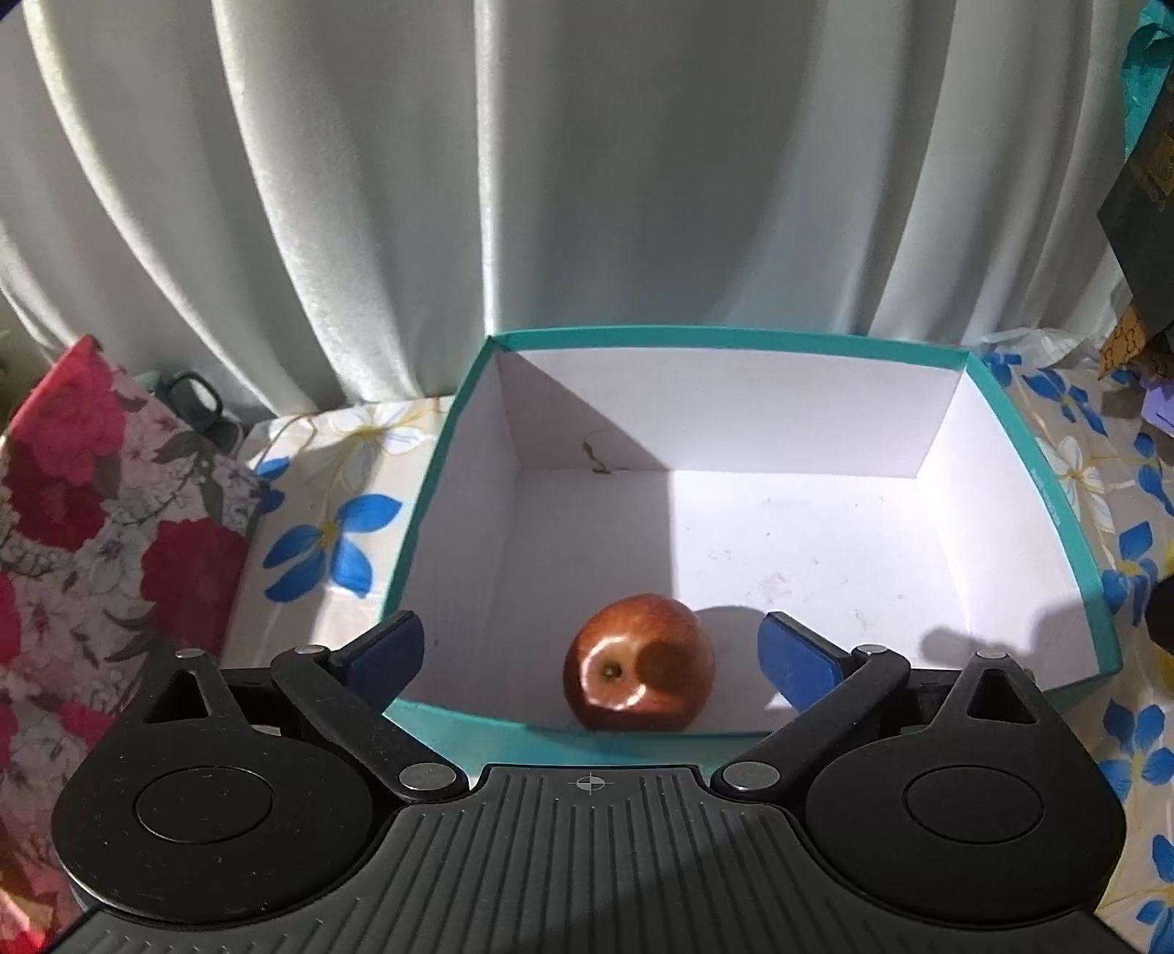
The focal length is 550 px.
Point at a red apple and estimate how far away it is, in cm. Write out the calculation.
Position in the image: (637, 667)
Opposite edges: (565, 662), (713, 662)
Size in the image = 713 - 565 = 148 px
Actual size ≈ 6.4 cm
Distance from the camera = focal length * actual size / size in the image = 550 * 6.4 / 148 = 23.8 cm
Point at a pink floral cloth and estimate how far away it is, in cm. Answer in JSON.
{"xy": [124, 514], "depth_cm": 24.6}
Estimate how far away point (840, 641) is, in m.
0.266
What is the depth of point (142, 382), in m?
0.355
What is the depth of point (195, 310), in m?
0.313
